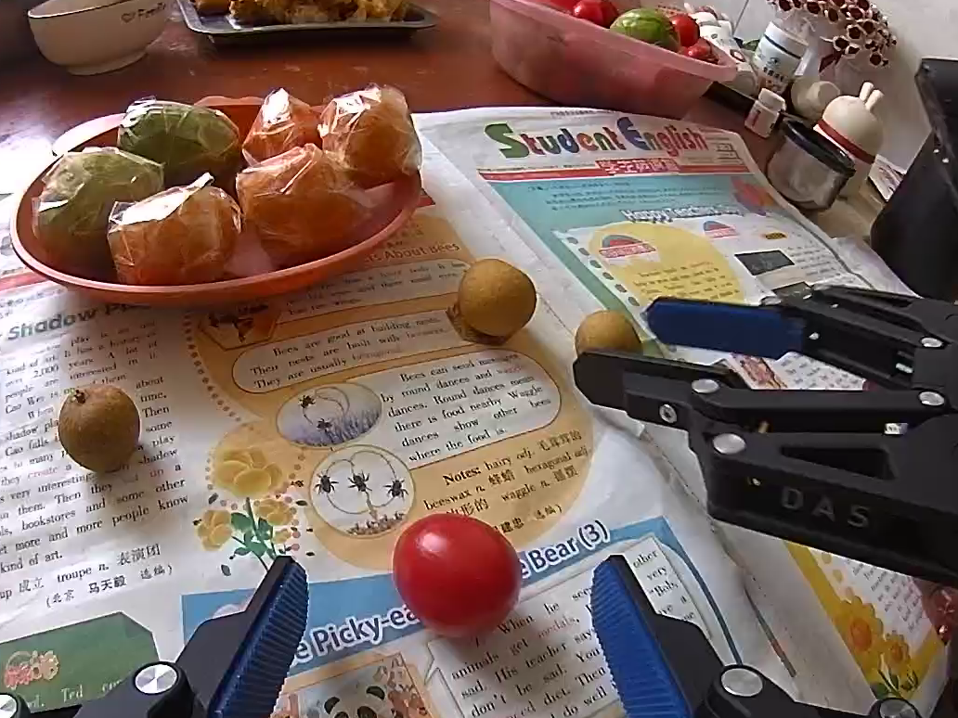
> Tell me whether the green fruit located at (644, 24) needs to go down or up in the image to reach the orange plastic bowl located at (397, 200).
Down
> In terms of the image's left and right, which way does the orange plastic bowl located at (397, 200) go to reach the brown fruit located at (98, 430)?
Left
> Ignoring horizontal offset, is the brown fruit located at (98, 430) down or up from the green fruit located at (644, 24) in the frame?
Down
> Moving the brown fruit located at (98, 430) toward the green fruit located at (644, 24): is that a move to the left or to the right in this view?
Right
> Starting from the red tomato located at (454, 565), which way in the image do you go to reach the green fruit located at (644, 24): up or down?
Up
> To be at the orange plastic bowl located at (397, 200), must the brown fruit located at (98, 430) go farther from the camera or closer to it?
Farther
> Destination is the orange plastic bowl located at (397, 200). Moving the green fruit located at (644, 24) there: closer to the camera or farther from the camera?
Closer
> Given that the red tomato located at (454, 565) won't move, must the brown fruit located at (98, 430) go left or right to reach it?
Right
